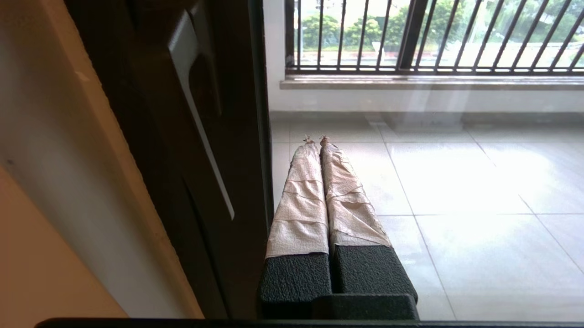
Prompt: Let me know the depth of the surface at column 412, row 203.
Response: 152 cm

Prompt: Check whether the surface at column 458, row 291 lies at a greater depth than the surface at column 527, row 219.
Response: no

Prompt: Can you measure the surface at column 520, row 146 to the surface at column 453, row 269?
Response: 109 cm

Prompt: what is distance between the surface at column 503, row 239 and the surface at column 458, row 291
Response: 39 cm

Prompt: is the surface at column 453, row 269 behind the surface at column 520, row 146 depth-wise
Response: no

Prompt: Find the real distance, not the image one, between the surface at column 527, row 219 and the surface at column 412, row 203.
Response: 55 cm

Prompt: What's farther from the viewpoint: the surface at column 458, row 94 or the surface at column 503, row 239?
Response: the surface at column 458, row 94

